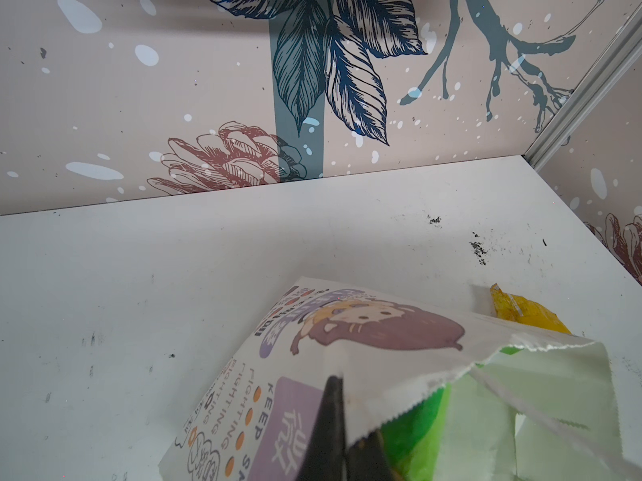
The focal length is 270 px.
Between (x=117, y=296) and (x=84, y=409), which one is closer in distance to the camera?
(x=84, y=409)

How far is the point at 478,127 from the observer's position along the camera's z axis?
0.572 meters

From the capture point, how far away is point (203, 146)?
1.496 ft

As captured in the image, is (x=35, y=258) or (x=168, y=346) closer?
(x=168, y=346)

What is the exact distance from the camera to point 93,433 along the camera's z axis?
0.308 metres

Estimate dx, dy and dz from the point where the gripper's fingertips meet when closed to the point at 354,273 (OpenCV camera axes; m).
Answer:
(0.048, 0.001, 0.337)

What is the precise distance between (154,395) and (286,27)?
0.457m

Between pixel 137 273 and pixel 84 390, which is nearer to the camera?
pixel 84 390

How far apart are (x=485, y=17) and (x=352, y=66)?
22.3cm

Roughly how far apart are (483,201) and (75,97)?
68.7 centimetres

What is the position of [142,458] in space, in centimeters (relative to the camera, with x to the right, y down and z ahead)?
(-18.3, 21.1, 29.8)

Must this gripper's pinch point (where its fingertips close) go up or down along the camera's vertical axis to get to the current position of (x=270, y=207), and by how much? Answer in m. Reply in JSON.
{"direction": "up", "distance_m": 0.104}

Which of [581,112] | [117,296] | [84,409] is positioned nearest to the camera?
[84,409]

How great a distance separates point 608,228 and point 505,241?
0.283 metres

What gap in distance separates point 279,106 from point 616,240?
73.8 centimetres

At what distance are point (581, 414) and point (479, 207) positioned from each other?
439 millimetres

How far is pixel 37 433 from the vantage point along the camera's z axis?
30.6 centimetres

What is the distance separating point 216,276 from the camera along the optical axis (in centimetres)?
41.4

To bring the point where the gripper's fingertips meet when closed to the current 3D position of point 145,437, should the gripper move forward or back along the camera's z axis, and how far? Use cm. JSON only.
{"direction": "forward", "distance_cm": 21.1}

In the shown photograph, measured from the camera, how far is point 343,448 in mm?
67

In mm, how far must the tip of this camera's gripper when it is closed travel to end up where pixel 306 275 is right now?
330

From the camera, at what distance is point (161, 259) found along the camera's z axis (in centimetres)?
42.3

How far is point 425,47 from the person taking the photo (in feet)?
1.374

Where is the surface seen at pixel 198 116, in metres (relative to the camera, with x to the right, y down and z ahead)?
(-0.182, -0.176, 0.419)

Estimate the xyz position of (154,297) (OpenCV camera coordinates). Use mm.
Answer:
(-226, 73, 391)

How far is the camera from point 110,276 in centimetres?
40.3

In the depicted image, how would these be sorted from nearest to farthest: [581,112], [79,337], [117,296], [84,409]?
[84,409]
[79,337]
[117,296]
[581,112]
